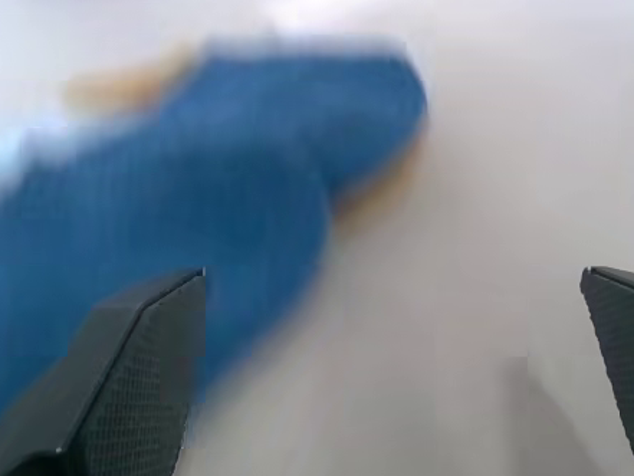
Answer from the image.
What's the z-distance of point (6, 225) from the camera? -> 163 mm
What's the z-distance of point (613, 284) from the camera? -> 90 mm
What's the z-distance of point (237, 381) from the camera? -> 126 mm
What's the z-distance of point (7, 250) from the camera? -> 155 mm
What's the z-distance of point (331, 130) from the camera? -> 163 mm
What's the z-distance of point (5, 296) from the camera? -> 143 mm
